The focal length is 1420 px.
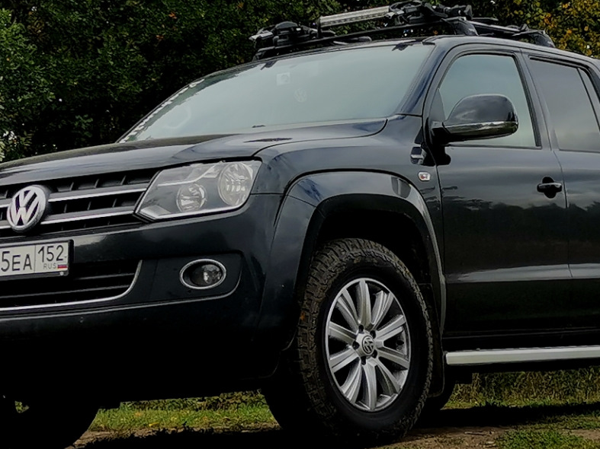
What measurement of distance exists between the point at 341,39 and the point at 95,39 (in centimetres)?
1722

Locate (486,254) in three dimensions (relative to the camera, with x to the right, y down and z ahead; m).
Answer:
(0.91, 0.14, 6.90)

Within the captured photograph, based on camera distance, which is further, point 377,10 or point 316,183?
point 377,10

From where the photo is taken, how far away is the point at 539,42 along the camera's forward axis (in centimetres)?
826

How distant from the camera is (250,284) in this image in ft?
18.4

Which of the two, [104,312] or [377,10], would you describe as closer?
[104,312]

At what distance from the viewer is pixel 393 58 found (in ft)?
23.4

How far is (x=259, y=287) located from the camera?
5614mm

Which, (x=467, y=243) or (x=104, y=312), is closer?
(x=104, y=312)

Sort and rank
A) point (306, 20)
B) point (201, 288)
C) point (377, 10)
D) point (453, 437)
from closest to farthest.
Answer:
point (201, 288), point (453, 437), point (377, 10), point (306, 20)

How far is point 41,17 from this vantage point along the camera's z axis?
945 inches

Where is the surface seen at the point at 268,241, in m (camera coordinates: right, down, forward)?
(-0.12, 0.07, 5.67)

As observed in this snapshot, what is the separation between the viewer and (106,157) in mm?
5851

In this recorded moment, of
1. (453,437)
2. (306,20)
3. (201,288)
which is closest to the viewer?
(201,288)

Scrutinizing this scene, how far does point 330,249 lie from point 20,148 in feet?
45.4

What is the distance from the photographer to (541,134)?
7.54 meters

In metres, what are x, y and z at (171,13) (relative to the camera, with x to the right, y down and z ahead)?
(-2.24, -3.67, 24.49)

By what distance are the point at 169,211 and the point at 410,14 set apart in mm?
2685

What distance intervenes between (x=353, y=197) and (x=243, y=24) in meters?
18.6

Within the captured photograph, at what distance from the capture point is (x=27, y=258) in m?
5.84

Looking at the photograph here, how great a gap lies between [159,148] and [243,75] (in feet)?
5.87

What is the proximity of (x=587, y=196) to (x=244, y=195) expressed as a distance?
2603 millimetres

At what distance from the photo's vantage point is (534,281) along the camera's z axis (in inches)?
282
